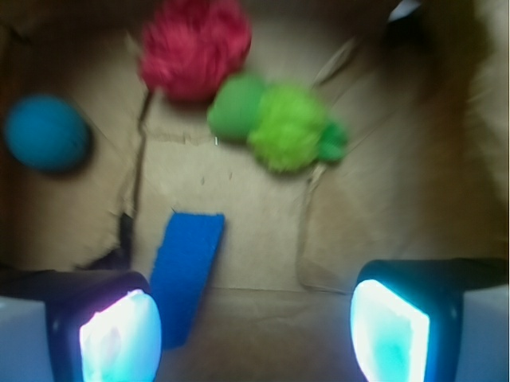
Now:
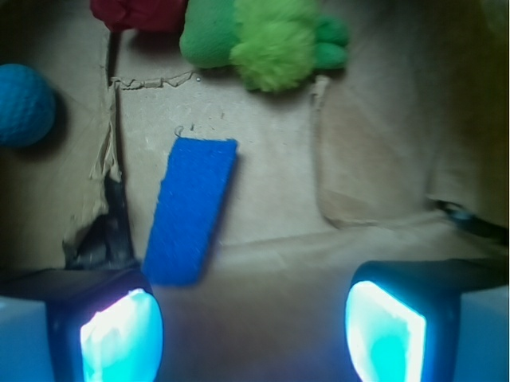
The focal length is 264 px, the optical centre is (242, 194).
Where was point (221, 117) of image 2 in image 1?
[229, 178]
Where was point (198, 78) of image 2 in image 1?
[216, 142]
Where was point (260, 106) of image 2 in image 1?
[264, 175]
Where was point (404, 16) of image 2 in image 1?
[400, 123]
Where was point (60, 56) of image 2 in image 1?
[97, 92]
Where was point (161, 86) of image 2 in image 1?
[183, 142]
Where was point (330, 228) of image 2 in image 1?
[302, 289]
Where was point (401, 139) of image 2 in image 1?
[375, 226]
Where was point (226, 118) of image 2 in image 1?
[233, 180]
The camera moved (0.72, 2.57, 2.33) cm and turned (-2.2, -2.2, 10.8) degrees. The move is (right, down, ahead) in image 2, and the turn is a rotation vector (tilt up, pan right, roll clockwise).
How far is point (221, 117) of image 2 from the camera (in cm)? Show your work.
Same point in image 1: (229, 178)
Lens distortion: small
Without the rotation = (229, 178) rotated by (2.2, 2.2, -10.8) degrees = (235, 170)
Parallax in y = 170 - 117 = 53 px
Pixels from centre = 170 - 194 = -24 px
Depth = (focal length · move down - pixels from centre · move ahead) / parallax = (264 · 2.57 - (-24) · 2.33) / 53 = (678.48 - (-55.92)) / 53 = 734.4 / 53 = 13.9 cm
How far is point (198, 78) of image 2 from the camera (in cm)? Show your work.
Same point in image 1: (216, 142)
Lens distortion: small
Without the rotation = (216, 142) rotated by (2.2, 2.2, -10.8) degrees = (216, 137)
Parallax in y = 137 - 78 = 59 px
Pixels from centre = 137 - 194 = -57 px
Depth = (focal length · move down - pixels from centre · move ahead) / parallax = (264 · 2.57 - (-57) · 2.33) / 59 = (678.48 - (-132.81)) / 59 = 811.29 / 59 = 13.8 cm
